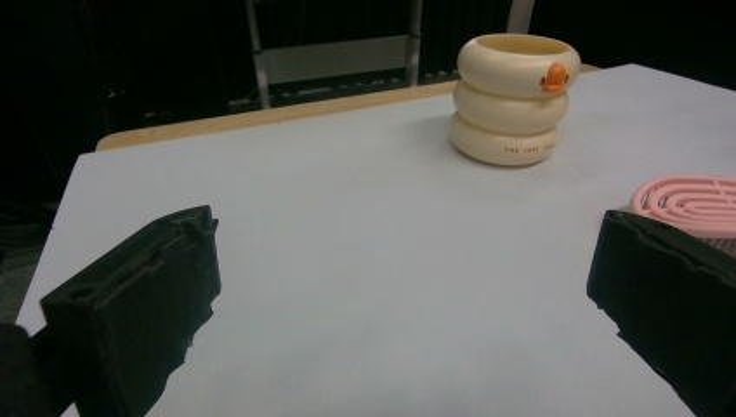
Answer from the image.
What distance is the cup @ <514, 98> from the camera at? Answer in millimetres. 312 millimetres
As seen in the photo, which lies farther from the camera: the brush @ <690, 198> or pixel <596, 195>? pixel <596, 195>
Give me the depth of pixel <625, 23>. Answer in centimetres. 110.3 centimetres
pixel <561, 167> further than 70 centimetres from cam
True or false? false
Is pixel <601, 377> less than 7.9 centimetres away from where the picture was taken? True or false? false
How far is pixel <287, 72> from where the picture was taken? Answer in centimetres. 168.9 centimetres
